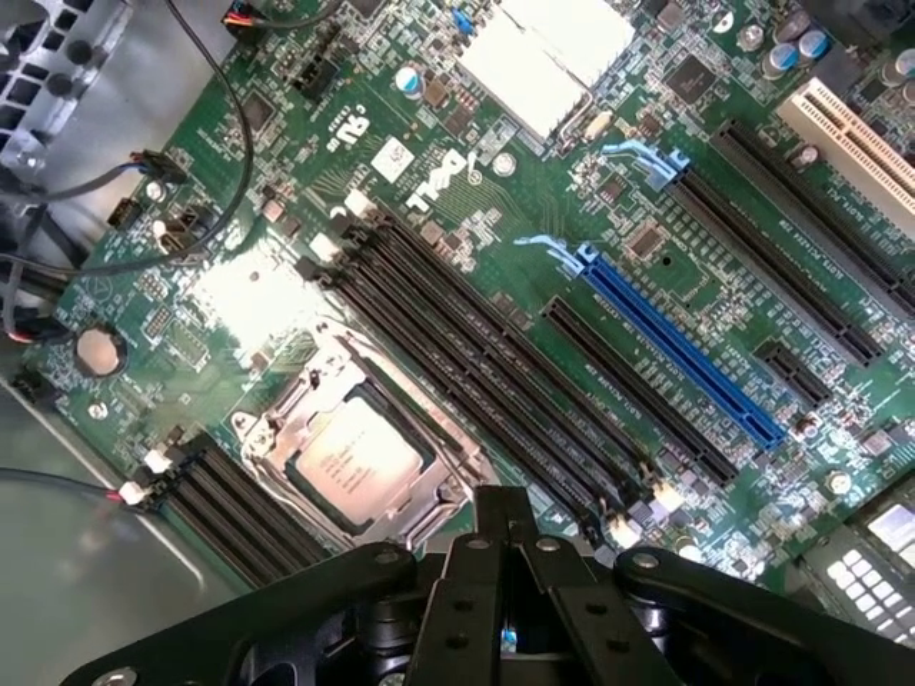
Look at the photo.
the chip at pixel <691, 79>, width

Width-wise, the chip at pixel <691, 79> comes in at 1.2 cm.

